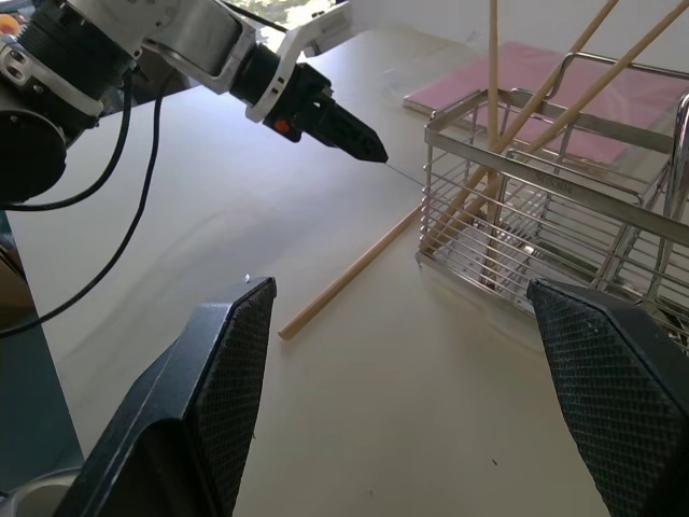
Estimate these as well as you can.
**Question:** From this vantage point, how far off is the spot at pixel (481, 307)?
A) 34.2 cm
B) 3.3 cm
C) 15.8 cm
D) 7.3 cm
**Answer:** A)

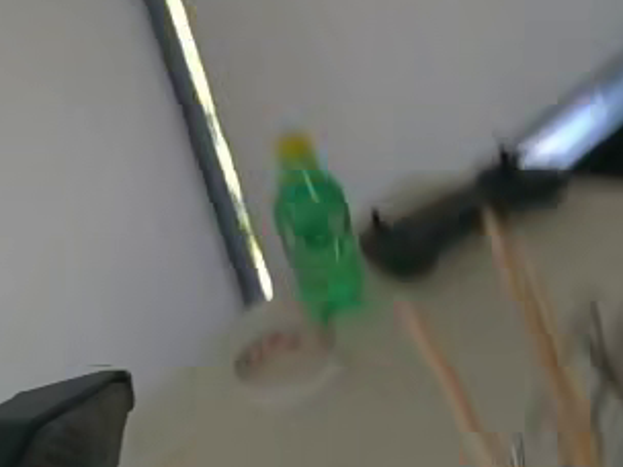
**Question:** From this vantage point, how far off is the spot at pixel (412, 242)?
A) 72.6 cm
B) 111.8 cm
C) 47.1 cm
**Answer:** A)

